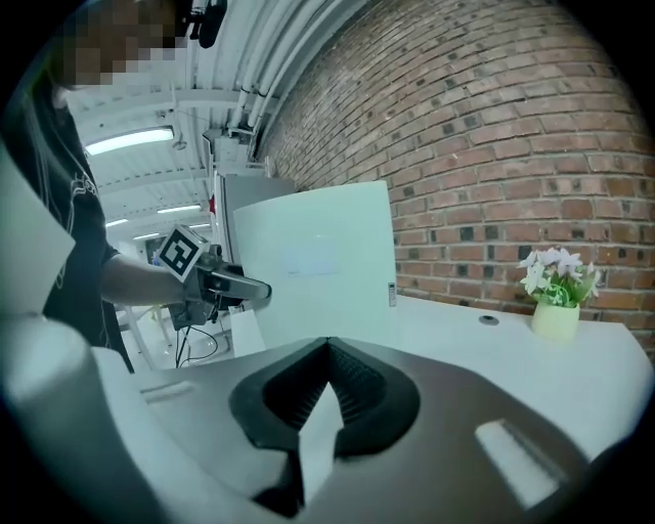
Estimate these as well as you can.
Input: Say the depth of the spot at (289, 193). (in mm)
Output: 1078 millimetres
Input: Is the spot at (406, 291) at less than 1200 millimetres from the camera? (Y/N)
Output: Y
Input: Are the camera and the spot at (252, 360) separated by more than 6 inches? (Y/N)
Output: N
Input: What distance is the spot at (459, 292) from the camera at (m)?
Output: 0.428 metres
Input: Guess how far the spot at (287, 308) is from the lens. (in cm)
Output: 23.8 centimetres
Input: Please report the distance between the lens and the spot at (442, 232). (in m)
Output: 0.451 metres
